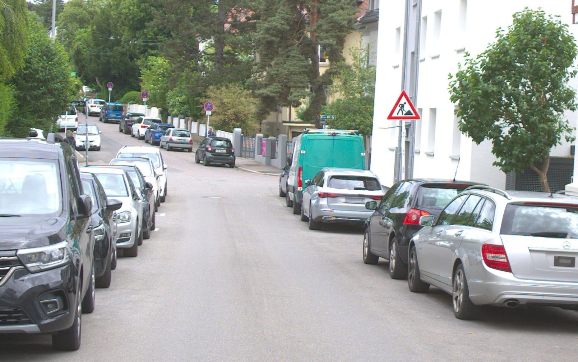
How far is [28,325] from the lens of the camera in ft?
30.5

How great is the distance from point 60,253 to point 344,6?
5417cm

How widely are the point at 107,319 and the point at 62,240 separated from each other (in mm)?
2886

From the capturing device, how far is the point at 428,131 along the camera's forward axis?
36.9 meters

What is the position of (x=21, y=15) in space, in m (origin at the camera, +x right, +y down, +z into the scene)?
(-7.66, -4.69, 35.10)

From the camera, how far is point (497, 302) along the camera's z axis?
12.7 meters

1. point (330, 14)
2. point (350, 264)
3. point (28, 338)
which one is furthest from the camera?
point (330, 14)

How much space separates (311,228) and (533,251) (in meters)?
17.2

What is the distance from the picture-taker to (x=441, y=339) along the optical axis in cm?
1187

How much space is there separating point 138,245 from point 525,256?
8.72 meters

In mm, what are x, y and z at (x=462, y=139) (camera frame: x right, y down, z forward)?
(4450, -1059, 31618)

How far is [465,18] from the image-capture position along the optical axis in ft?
104

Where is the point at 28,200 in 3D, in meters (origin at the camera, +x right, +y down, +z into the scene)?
(-2.70, 0.20, 12.72)

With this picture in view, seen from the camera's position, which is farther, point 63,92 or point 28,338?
point 63,92

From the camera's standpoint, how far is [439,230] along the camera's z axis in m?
15.4

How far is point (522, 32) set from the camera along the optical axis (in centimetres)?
2907

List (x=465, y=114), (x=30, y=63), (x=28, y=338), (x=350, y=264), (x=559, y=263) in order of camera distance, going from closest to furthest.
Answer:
1. (x=28, y=338)
2. (x=559, y=263)
3. (x=350, y=264)
4. (x=465, y=114)
5. (x=30, y=63)

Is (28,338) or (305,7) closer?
(28,338)

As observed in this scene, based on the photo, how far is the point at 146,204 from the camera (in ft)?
68.6

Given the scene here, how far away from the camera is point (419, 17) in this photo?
128 feet

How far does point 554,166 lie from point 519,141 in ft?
4.47

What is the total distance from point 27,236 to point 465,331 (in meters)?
5.08

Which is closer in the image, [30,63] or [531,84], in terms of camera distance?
[531,84]
